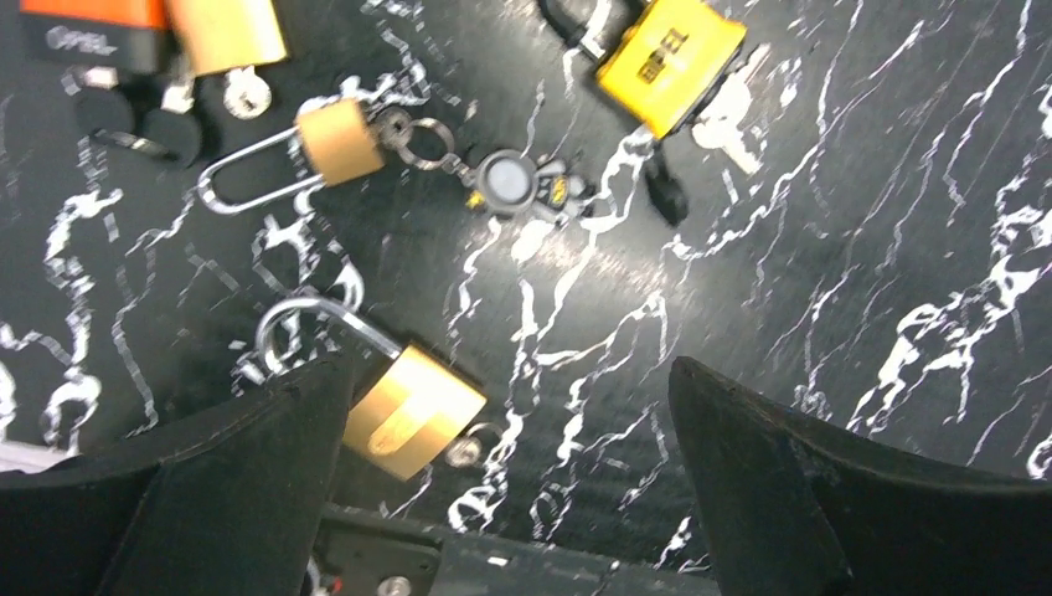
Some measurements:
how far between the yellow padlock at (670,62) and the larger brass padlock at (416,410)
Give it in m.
approximately 0.191 m

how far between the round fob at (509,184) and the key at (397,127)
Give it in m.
approximately 0.053 m

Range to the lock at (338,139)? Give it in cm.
approximately 21.7 cm

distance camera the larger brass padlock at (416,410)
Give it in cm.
approximately 26.6 cm

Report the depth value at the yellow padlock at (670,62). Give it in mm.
approximately 199 mm

